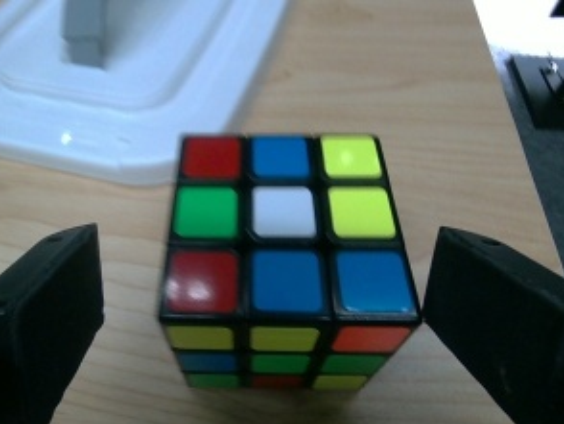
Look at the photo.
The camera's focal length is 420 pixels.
- If the rule is 'grab the white lid unless it is closer to the camera than the multicoloured puzzle cube @ 286,259', should the white lid be grabbed?
- yes
- Suppose the robot is aiming for the multicoloured puzzle cube @ 286,259 but is positioned above the white lid by mistake. To fix this, should it move left or right?
- right
- Poking the white lid so it moves toward the image's vertical centre line: right or left side?
- left
